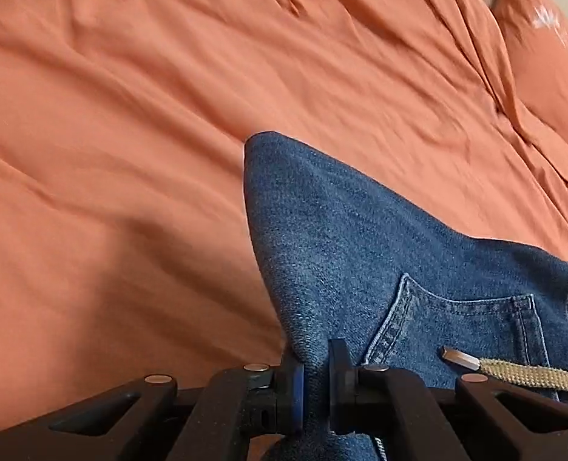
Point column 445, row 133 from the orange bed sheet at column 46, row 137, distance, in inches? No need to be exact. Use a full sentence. A straight line from point column 445, row 133 to the orange bed sheet at column 46, row 137 would be 22 inches long.
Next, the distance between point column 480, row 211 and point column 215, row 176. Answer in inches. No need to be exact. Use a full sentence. The vector from point column 480, row 211 to point column 215, row 176 has a length of 16 inches.
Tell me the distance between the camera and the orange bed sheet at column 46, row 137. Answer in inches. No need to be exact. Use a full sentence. Along the camera's viewing axis, the orange bed sheet at column 46, row 137 is 12 inches out.
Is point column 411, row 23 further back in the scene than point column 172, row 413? yes
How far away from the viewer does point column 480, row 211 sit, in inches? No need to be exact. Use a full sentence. From the viewpoint of this photo, point column 480, row 211 is 24 inches away.
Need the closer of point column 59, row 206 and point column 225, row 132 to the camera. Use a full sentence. Comparing point column 59, row 206 and point column 225, row 132, the smaller distance from the camera belongs to point column 59, row 206.
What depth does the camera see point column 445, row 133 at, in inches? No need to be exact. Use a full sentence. The picture puts point column 445, row 133 at a depth of 26 inches.
